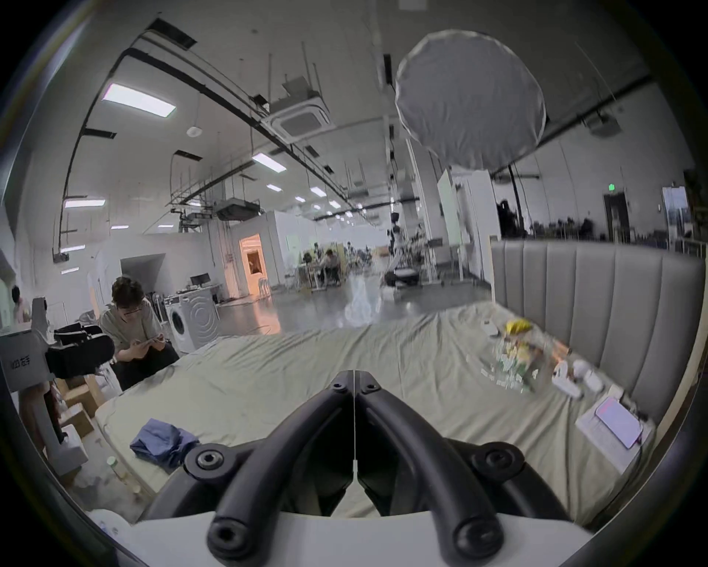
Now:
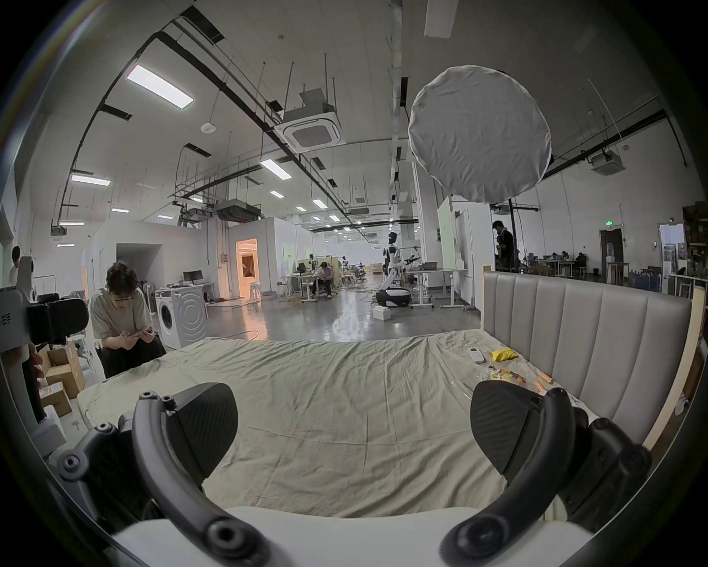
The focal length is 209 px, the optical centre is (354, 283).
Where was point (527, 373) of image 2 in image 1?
[544, 344]
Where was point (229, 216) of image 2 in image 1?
[229, 215]
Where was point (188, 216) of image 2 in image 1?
[188, 221]
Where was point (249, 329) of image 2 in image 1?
[261, 324]
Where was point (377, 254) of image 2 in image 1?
[381, 236]
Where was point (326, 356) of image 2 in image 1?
[338, 342]
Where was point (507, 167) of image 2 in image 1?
[503, 132]
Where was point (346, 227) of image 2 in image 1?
[348, 212]
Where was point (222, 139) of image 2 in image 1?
[211, 140]
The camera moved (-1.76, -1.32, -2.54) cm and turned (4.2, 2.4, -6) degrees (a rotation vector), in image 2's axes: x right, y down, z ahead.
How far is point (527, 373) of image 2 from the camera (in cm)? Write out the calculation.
Same point in image 1: (544, 344)
Lens distortion: too large to triangulate
Depth by eye ≈ 55.0 cm
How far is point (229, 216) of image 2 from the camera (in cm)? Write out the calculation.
Same point in image 1: (229, 215)
Lens distortion: too large to triangulate
Depth by eye ≈ 644.6 cm
